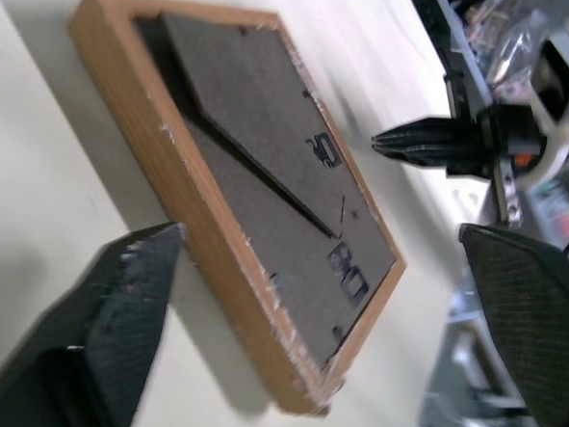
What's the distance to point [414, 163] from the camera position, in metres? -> approximately 0.252 m
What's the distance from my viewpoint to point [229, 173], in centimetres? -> approximately 14.0 cm
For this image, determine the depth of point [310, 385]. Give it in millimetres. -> approximately 136 mm
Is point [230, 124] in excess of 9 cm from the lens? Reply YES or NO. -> YES
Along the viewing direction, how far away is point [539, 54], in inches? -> approximately 8.9 in
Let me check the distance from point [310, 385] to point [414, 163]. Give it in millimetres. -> approximately 168 mm
